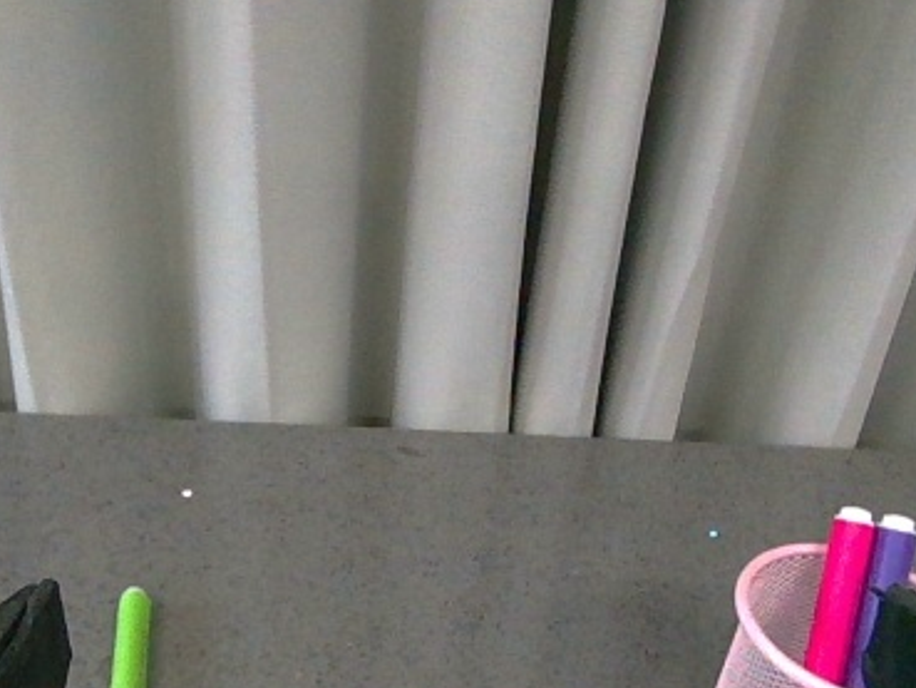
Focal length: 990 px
fingertips to the purple pen along approach axis = 0.212 m
the purple pen lateral side = right
